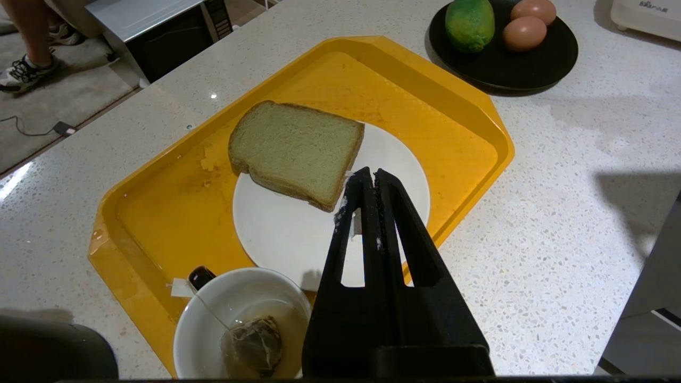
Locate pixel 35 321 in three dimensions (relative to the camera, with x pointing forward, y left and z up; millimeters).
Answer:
(271, 239, -97)

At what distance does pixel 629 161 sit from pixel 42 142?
188.9cm

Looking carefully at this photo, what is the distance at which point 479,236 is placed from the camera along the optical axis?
361 mm

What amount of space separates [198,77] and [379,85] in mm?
249

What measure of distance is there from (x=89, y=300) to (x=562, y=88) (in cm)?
60.7

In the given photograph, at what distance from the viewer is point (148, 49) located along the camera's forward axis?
4.766ft

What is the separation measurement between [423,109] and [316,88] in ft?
0.471

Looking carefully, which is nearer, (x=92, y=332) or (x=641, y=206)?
(x=92, y=332)

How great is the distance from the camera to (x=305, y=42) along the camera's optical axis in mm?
514

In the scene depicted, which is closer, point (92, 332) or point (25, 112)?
point (92, 332)

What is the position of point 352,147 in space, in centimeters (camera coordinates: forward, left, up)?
(38.4, -1.2, 5.4)

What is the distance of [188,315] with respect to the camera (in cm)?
23.0

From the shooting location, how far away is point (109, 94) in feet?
5.160

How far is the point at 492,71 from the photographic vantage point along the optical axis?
18.28 inches

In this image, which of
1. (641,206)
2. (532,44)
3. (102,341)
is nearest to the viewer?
(102,341)

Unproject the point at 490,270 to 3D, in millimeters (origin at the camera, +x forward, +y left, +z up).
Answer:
(344, -147, -73)

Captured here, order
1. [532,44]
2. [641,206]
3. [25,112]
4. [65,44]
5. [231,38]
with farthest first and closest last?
[65,44] → [25,112] → [231,38] → [532,44] → [641,206]

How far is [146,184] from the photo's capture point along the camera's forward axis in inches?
15.35

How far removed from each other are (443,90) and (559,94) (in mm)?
164

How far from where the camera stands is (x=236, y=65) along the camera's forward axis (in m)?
0.491

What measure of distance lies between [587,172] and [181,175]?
46.7 centimetres

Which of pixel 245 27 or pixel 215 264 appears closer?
pixel 215 264

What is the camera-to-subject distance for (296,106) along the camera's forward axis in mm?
397
